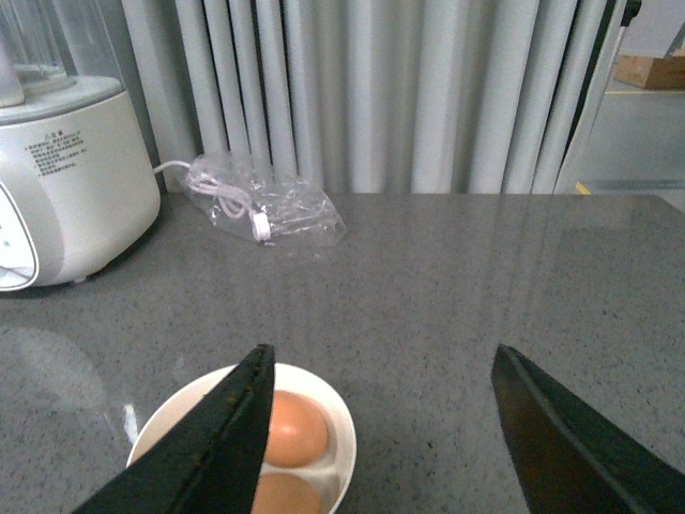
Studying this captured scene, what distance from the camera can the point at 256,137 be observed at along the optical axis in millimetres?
572

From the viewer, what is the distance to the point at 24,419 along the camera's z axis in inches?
11.53

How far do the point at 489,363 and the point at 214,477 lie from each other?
0.979ft

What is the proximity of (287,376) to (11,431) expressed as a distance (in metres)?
0.196

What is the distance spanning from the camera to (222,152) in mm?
578

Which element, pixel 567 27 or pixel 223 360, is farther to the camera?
pixel 567 27

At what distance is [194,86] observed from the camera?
540 mm

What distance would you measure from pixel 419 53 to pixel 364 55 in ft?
0.236

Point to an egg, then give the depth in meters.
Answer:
(294, 429), 0.238 meters

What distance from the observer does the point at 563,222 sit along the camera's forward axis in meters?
0.527

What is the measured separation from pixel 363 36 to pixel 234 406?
0.531 meters

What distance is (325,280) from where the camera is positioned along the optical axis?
0.432m

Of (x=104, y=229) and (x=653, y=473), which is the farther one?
(x=104, y=229)

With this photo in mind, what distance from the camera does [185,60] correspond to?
0.553 meters

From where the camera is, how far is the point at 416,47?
1.762ft

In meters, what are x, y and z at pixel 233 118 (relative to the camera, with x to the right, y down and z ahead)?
(-0.144, -0.190, 0.559)

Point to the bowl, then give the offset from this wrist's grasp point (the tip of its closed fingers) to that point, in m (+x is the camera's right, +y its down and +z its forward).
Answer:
(340, 419), offset (-0.009, 0.066, 0.140)

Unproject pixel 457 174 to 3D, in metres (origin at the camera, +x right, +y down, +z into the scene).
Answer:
(0.166, -0.128, 0.618)

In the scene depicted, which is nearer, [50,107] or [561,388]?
[561,388]
